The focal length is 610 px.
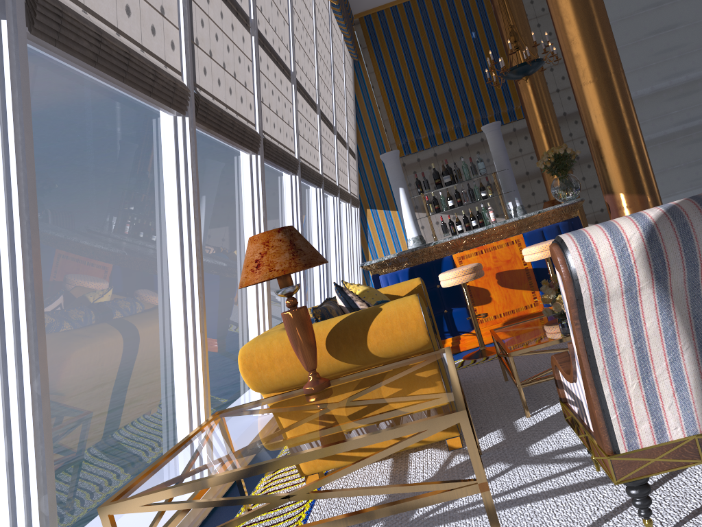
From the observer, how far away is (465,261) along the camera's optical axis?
5714 mm

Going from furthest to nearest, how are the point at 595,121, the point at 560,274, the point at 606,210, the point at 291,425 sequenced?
the point at 606,210 > the point at 595,121 > the point at 291,425 > the point at 560,274

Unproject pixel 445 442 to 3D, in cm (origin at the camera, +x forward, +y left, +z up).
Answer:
(331, -45, -94)

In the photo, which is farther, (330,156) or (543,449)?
(330,156)

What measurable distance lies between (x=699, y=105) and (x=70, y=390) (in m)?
18.5

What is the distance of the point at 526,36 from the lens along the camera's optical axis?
10.3 metres

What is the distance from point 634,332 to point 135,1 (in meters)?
2.63

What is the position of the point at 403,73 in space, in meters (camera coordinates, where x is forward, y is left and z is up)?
(12.10, -0.78, 3.91)

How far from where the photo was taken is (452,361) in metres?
2.60

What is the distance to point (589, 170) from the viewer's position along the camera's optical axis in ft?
39.3

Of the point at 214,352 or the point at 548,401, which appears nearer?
the point at 548,401

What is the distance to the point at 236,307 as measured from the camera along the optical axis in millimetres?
22685

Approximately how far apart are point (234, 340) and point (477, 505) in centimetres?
2080

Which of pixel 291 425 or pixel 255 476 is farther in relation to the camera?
pixel 255 476

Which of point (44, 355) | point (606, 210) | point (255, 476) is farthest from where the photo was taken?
point (606, 210)

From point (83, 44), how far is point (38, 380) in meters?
1.29

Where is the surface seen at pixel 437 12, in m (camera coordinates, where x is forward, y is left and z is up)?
(11.98, -1.45, 5.08)

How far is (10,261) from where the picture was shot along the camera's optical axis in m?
1.98

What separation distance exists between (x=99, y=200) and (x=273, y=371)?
19.9m

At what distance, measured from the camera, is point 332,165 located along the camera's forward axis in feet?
29.6

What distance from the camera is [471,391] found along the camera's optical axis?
13.8ft

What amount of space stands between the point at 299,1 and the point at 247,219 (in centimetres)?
408

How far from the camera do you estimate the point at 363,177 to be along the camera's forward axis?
1239cm
